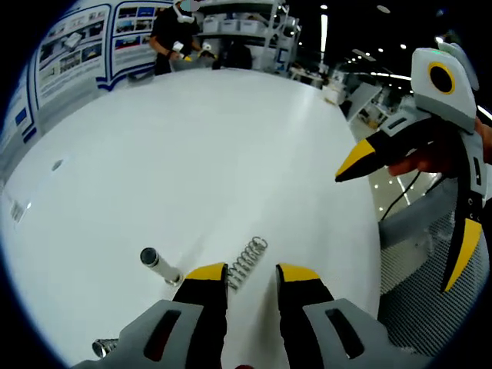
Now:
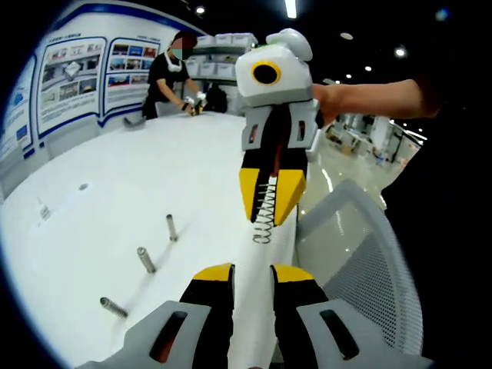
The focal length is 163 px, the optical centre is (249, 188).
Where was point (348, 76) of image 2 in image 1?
[380, 50]
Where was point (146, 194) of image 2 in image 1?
[130, 171]
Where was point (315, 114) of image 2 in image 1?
moved
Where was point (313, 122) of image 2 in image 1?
moved
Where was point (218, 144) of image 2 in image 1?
[249, 95]
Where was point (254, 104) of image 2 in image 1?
moved
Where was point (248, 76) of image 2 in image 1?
moved
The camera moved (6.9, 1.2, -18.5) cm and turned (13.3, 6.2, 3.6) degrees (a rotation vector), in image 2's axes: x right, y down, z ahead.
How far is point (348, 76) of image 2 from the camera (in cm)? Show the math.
Match in image 1: (380, 50)
Lens distortion: too large to triangulate
Depth ≈ 400.2 cm
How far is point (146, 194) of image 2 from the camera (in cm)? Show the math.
Match in image 1: (130, 171)
Lens distortion: too large to triangulate
Depth ≈ 35.3 cm
